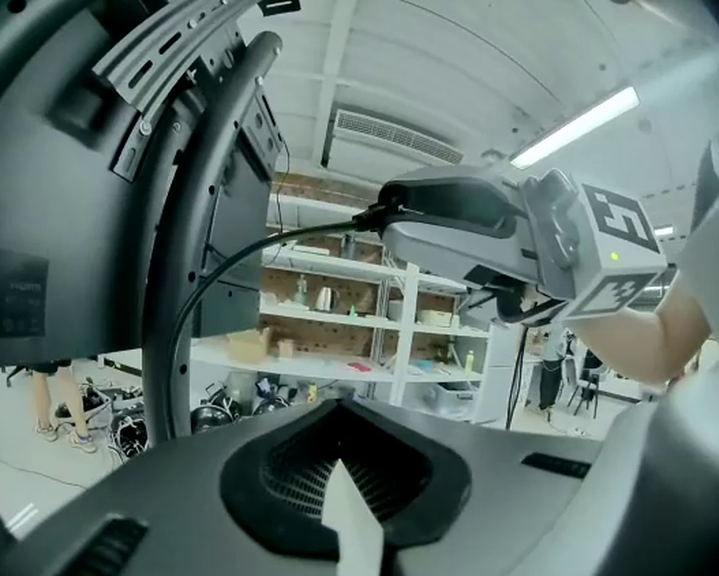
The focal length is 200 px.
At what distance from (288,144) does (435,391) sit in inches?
128.59

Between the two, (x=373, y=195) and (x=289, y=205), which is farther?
(x=373, y=195)

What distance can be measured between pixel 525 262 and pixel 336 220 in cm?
194.1

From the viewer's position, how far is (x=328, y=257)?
1.574m

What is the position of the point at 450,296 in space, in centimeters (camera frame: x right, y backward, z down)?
(123.6, -271.0, 11.2)

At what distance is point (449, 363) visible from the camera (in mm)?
2386

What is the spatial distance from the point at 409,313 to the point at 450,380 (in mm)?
793

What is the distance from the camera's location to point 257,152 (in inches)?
12.89

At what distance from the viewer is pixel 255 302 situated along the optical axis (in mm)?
512

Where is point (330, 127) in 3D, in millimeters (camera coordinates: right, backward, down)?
(-268, -1907, -1732)

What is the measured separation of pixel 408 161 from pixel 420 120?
45.1 centimetres

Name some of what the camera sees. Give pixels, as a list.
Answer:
- cable (291, 234)

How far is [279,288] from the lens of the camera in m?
2.117

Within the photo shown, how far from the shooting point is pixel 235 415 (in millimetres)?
1168

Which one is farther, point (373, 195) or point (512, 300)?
point (373, 195)

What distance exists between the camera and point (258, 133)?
0.316 metres

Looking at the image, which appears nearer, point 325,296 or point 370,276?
point 325,296

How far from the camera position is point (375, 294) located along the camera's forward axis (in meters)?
2.421
